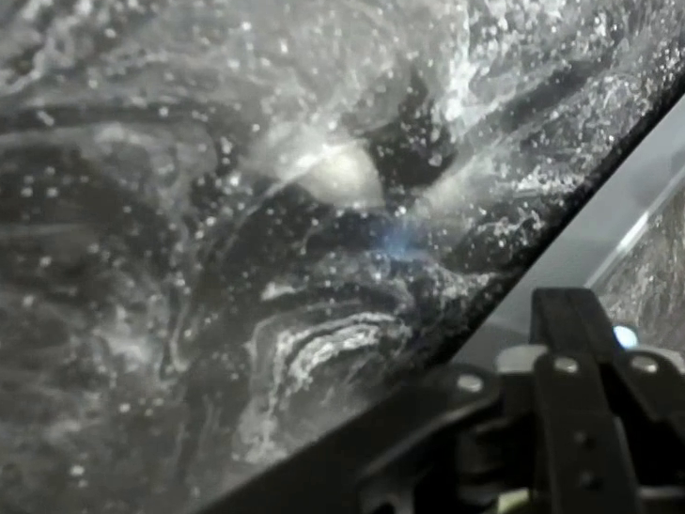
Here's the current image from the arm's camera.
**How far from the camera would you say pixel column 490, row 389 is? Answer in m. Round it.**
about 0.12 meters

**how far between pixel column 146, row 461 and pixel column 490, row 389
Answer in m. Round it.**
about 0.08 meters

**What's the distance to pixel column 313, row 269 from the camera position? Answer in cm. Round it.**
about 16 centimeters

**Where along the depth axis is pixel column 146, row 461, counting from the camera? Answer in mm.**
about 154 millimeters

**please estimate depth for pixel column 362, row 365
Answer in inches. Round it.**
about 7 inches

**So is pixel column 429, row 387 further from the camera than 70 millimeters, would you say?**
yes

